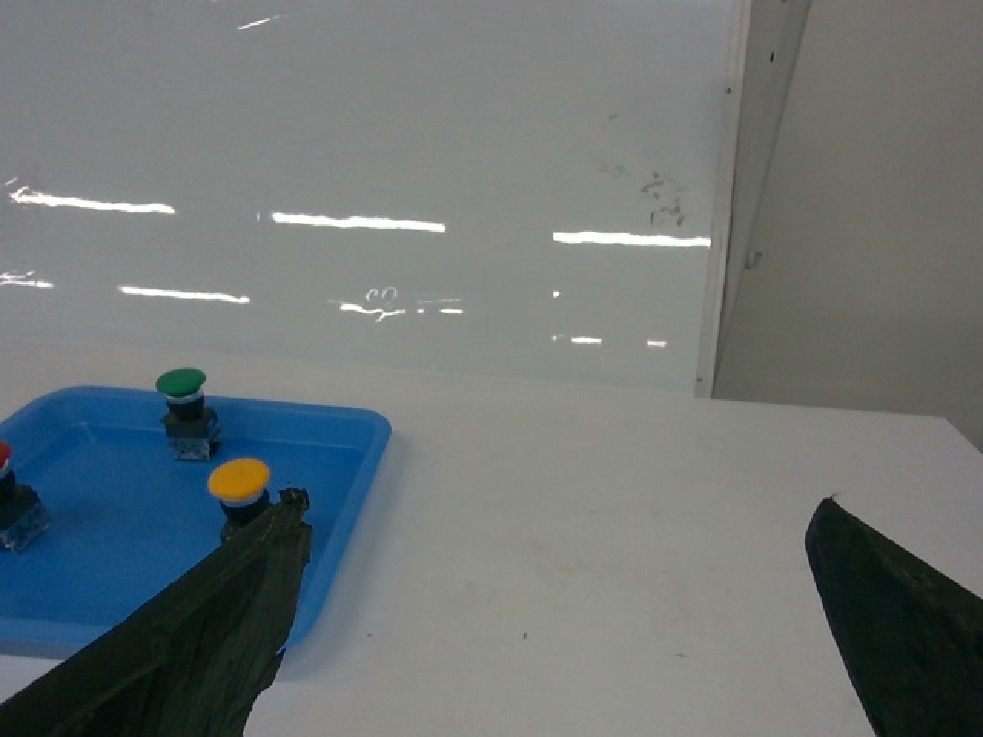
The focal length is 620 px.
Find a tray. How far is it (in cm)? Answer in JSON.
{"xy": [134, 515], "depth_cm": 46.7}
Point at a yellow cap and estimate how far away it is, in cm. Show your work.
Pixel: (240, 479)
Edges: (221, 499), (259, 461)
Size in the image = √((259 - 221)² + (499 - 461)²) = 54 px
Physical size ≈ 3.5 cm
Distance from the camera = focal length · physical size / size in the image = 620 · 3.5 / 54 = 40.2 cm
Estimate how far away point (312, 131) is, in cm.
66.6
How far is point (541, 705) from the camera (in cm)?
36.4
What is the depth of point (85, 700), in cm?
6.0
